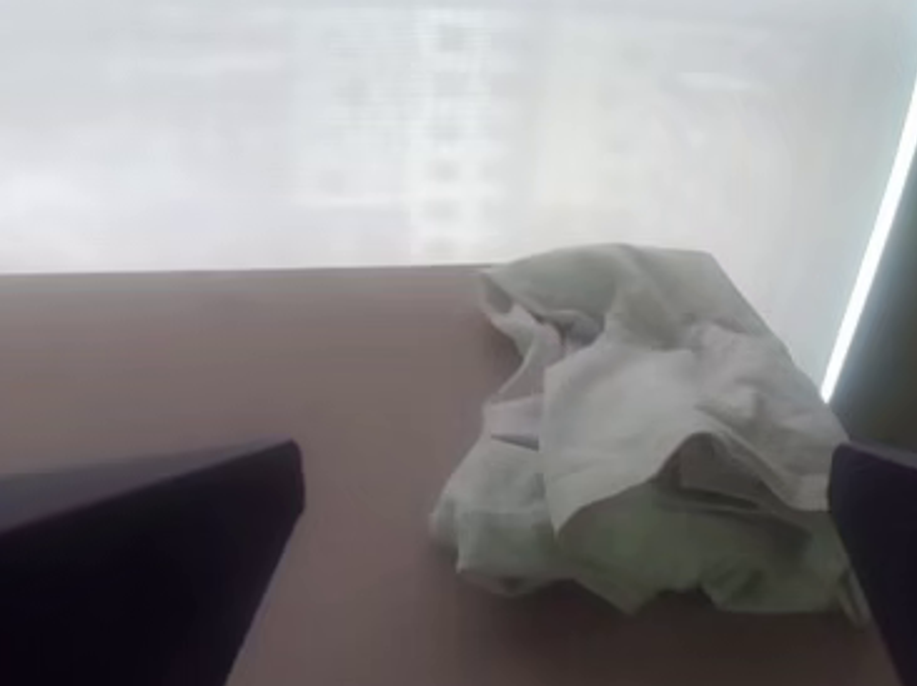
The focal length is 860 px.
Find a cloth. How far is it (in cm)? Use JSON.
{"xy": [642, 476], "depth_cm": 32.0}
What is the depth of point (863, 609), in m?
0.352
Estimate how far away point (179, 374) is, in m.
0.448
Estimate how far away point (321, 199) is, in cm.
71.1
